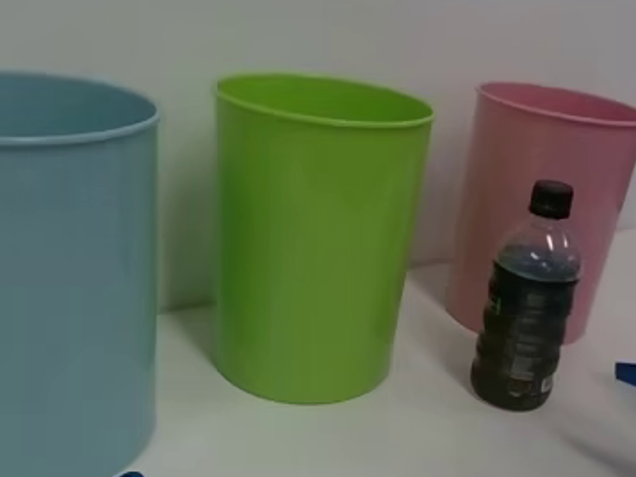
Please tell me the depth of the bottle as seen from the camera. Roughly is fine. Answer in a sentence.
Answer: The bottle sits 49 cm from the camera.
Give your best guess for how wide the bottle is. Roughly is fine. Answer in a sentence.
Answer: Side to side, the width of the bottle is about 6 cm.
